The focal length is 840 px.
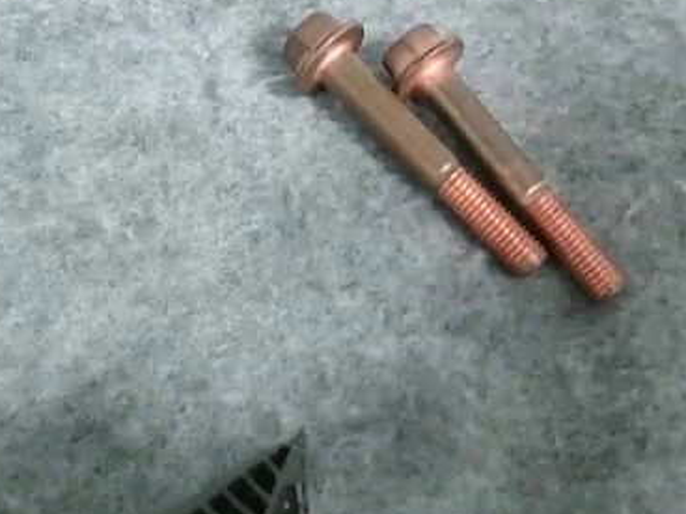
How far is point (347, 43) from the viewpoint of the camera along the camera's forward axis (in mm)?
196

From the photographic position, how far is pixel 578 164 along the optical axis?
0.205m

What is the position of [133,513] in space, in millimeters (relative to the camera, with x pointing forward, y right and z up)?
(160, -40, -49)

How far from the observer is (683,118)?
21.4 cm

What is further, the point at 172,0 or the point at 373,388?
the point at 172,0

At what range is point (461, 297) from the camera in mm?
187

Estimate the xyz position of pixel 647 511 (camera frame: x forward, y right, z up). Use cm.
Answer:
(17.0, 6.3, -5.3)

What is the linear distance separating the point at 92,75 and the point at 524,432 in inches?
4.98

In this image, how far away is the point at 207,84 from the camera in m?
0.202

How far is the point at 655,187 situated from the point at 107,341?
13.3cm

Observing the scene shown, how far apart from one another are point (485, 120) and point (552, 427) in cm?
7.1

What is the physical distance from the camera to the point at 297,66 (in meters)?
0.197

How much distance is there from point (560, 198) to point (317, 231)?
57 mm

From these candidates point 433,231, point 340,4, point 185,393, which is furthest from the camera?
point 340,4

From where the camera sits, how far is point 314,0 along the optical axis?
0.712 ft

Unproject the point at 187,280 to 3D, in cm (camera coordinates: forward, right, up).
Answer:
(18.1, -3.3, -0.5)

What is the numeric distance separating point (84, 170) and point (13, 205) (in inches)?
0.66

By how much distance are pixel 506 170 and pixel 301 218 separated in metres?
0.047

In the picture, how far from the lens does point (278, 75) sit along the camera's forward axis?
0.206m

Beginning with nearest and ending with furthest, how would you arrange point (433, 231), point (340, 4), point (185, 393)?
point (185, 393), point (433, 231), point (340, 4)

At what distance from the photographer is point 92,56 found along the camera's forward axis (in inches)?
7.94
